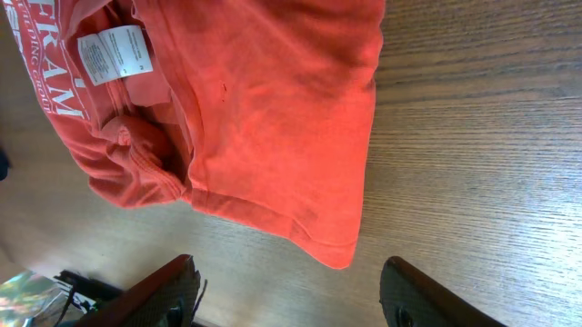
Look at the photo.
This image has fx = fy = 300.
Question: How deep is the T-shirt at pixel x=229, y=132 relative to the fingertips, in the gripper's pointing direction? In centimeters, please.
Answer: 12.5 centimeters

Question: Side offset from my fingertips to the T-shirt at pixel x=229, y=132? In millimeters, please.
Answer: Left 42 millimeters

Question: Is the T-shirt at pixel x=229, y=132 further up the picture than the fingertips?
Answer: Yes

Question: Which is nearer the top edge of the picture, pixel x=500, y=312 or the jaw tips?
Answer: The jaw tips

